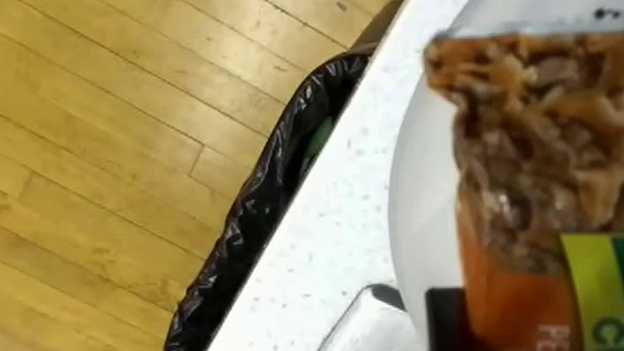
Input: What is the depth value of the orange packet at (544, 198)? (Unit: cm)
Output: About 13.2 cm.
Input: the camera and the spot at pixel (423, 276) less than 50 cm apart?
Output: Yes.
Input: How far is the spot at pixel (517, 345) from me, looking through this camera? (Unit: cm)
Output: About 13.5 cm.
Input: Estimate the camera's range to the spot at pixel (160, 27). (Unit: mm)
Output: About 1224 mm.
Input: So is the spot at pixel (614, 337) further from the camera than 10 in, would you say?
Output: No.
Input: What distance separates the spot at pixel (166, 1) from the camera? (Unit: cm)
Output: About 121.0 cm.
